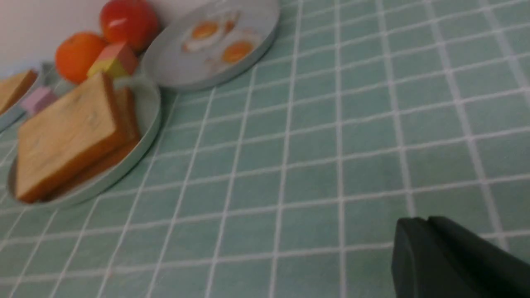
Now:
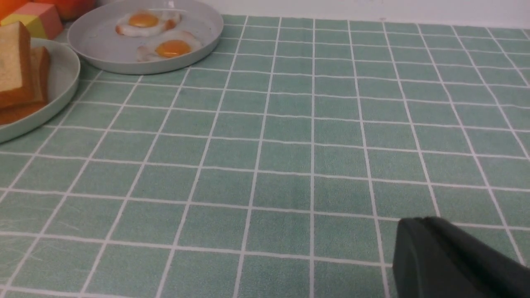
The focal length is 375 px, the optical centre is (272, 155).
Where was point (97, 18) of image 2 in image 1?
[164, 42]
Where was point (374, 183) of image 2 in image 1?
[474, 141]
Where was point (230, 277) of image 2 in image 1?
[335, 277]
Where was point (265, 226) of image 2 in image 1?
[361, 217]
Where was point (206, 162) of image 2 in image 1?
[289, 161]
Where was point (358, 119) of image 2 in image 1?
[444, 69]
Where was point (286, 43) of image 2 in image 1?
[347, 6]
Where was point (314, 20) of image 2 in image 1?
out of view
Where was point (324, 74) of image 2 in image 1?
[397, 27]
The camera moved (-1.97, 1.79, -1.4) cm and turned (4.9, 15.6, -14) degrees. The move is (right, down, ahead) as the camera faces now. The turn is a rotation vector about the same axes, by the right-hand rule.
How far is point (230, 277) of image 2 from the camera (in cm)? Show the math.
Same point in image 1: (335, 277)
Lens distortion: small
Corrected for the turn = (335, 277) rotated by (-4.9, -15.6, 14) degrees = (197, 313)
Shift in y = 313 - 277 = 36 px
Pixels from centre = 313 - 155 = 158 px
Depth = (focal length * move down - pixels from centre * move ahead) / shift = (375 * 1.79 - 158 * (-1.4)) / 36 = (671.25 - (-221.2)) / 36 = 892.45 / 36 = 24.8 cm
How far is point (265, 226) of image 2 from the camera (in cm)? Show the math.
Same point in image 1: (361, 217)
Lens distortion: small
Corrected for the turn = (361, 217) rotated by (-4.9, -15.6, 14) degrees = (237, 256)
Shift in y = 256 - 226 = 30 px
Pixels from centre = 256 - 155 = 101 px
Depth = (focal length * move down - pixels from centre * move ahead) / shift = (375 * 1.79 - 101 * (-1.4)) / 30 = (671.25 - (-141.4)) / 30 = 812.65 / 30 = 27.1 cm
